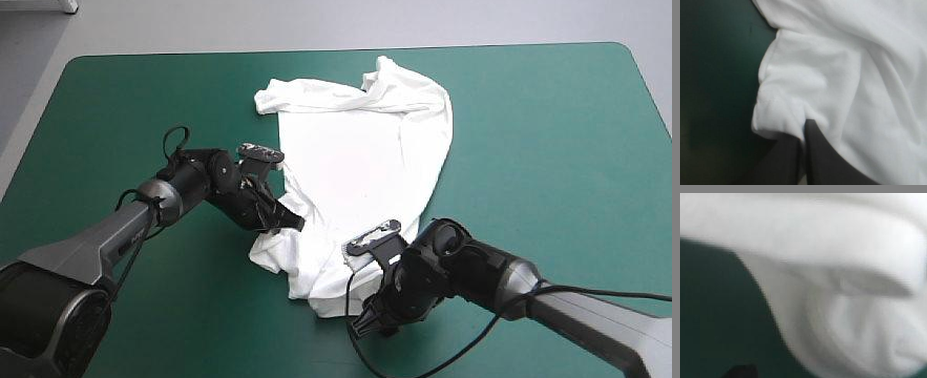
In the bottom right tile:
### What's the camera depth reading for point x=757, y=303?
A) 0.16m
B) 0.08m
A

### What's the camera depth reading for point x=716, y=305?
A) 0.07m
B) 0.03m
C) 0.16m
C

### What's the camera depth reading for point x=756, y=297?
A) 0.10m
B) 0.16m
B

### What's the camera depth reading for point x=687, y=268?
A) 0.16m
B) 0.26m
A

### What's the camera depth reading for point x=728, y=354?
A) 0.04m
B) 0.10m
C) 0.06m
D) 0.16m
D

